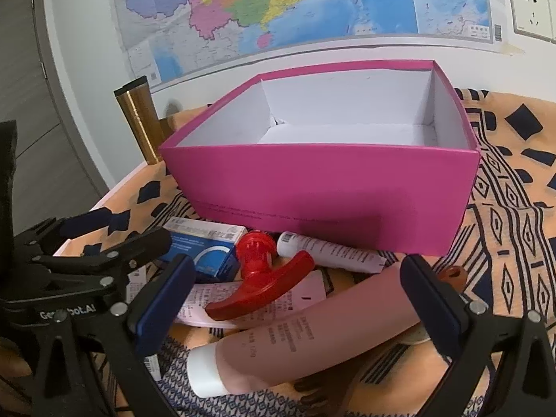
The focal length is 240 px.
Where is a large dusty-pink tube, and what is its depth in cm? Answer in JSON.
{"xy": [355, 320], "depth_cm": 12.6}
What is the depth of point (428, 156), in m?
0.13
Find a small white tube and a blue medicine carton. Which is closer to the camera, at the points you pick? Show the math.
Small white tube: pixel (328, 254), depth ≈ 19.2 cm
Blue medicine carton: pixel (207, 242), depth ≈ 21.8 cm
Depths: 19.2 < 21.8
Closer: small white tube
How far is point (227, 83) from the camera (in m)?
0.49
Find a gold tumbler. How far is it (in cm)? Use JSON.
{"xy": [135, 100], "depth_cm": 40.4}
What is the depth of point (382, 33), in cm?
31.5
